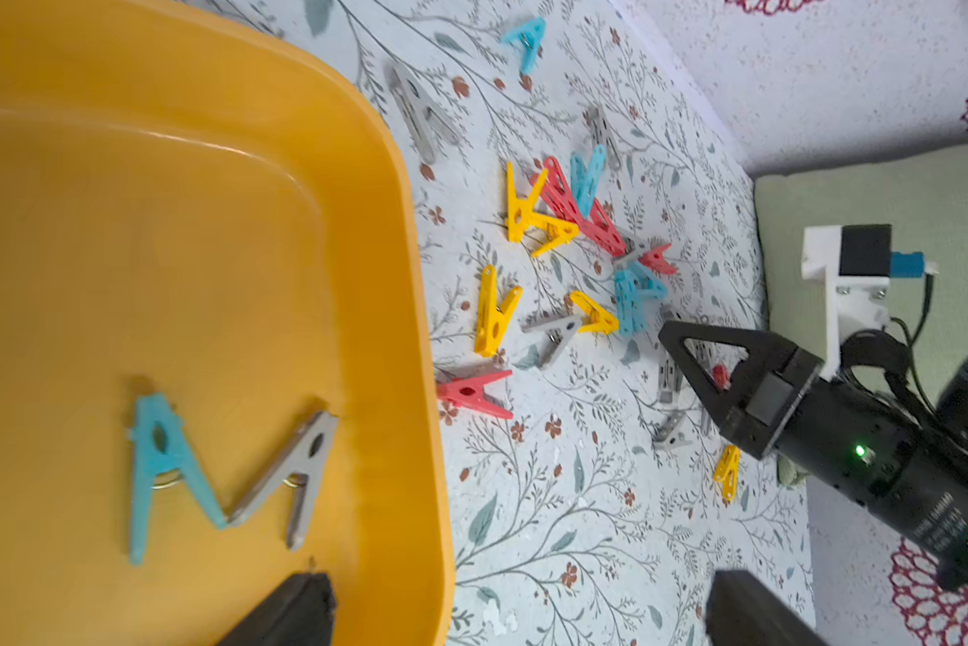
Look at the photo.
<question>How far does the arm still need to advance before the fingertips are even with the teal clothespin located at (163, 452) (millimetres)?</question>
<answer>approximately 78 mm</answer>
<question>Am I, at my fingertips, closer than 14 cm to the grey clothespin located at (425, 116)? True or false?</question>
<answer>false</answer>
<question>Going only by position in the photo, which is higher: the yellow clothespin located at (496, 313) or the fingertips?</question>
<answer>the yellow clothespin located at (496, 313)</answer>
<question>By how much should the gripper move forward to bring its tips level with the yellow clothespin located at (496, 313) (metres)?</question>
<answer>approximately 0.220 m</answer>
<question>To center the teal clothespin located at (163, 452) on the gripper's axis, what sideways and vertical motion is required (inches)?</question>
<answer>left by 5.4 in / down by 1.3 in</answer>
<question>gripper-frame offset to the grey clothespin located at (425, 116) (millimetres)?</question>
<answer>left by 68 mm / up by 61 mm / forward by 272 mm</answer>
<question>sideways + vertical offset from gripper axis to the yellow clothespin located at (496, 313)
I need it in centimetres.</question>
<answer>left by 2.2 cm / down by 4.6 cm</answer>
